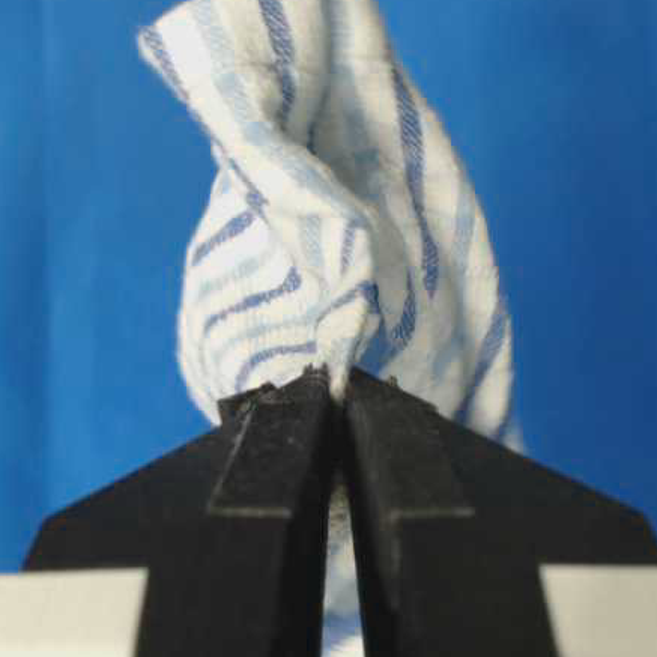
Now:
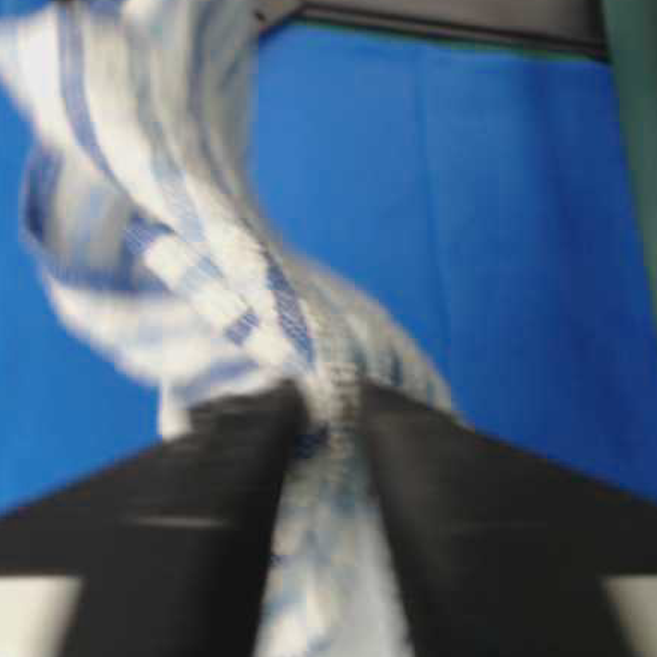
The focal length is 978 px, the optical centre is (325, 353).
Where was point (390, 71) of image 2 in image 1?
out of view
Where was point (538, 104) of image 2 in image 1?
out of view
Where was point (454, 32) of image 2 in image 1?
out of view
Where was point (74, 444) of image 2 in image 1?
[161, 224]
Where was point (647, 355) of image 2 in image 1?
out of view
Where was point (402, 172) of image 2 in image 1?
out of view
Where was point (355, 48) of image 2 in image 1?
out of view
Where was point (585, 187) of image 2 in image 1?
out of view
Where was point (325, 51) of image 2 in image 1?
out of view
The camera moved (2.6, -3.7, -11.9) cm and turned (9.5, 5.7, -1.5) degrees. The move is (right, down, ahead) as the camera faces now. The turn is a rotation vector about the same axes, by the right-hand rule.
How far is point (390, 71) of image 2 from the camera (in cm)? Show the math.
In image 1: out of view, so can't triangulate
Depth by eye ≈ 61.9 cm
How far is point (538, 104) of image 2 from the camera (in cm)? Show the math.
In image 1: out of view, so can't triangulate
Depth by eye ≈ 63.7 cm
